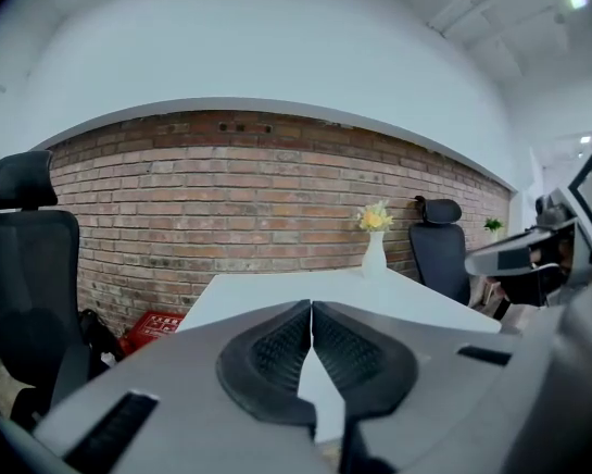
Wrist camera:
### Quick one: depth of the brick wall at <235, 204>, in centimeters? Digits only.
65.7

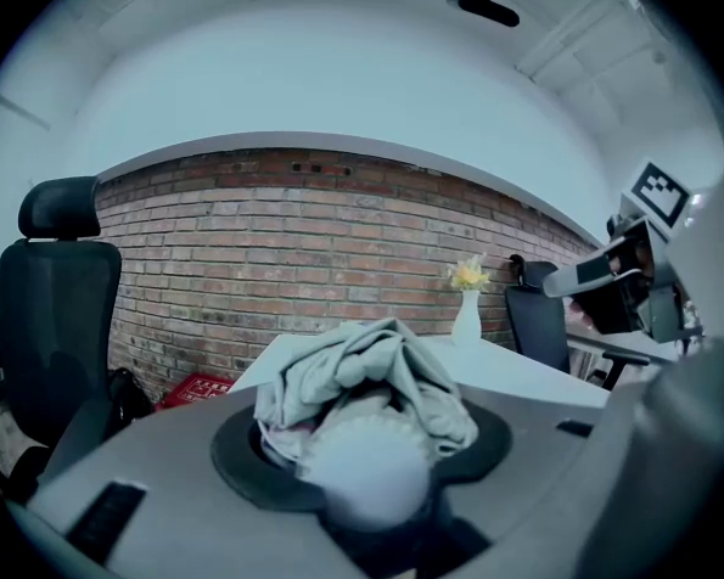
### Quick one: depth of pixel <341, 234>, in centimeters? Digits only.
65.1

